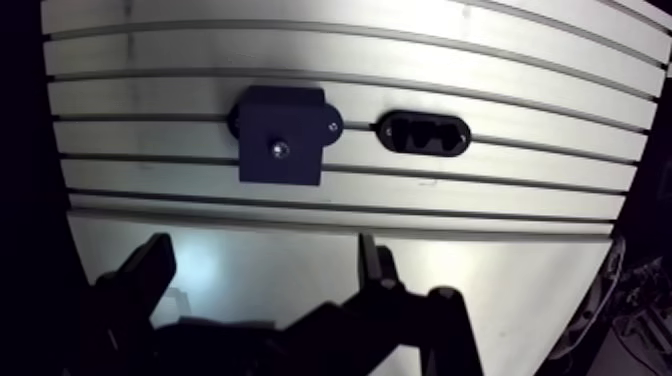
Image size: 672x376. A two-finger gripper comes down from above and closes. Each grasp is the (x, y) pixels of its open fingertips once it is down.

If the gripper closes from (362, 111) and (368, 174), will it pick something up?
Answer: No

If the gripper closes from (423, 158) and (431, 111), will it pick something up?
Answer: Yes

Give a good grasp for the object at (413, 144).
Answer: [[421, 158], [429, 110]]

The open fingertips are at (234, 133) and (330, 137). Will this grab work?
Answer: Yes

